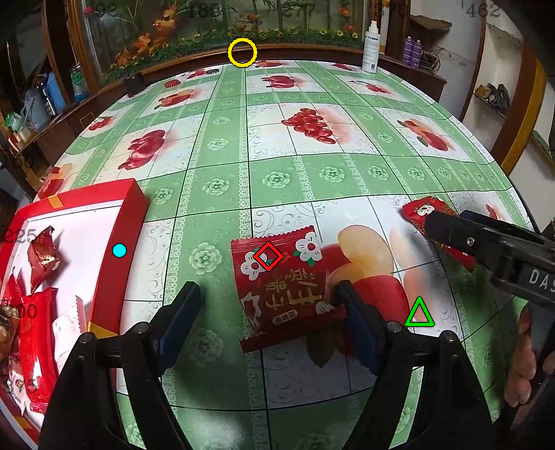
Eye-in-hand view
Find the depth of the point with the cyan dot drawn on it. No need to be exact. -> ~12 cm
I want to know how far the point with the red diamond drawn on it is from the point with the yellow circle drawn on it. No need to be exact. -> ~124 cm
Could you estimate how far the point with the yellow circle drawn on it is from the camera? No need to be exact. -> ~88 cm
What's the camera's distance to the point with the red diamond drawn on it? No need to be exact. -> ~12 cm
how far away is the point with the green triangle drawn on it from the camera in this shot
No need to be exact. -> ~10 cm
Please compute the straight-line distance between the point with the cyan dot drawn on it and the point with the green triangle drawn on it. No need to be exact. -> ~21 cm
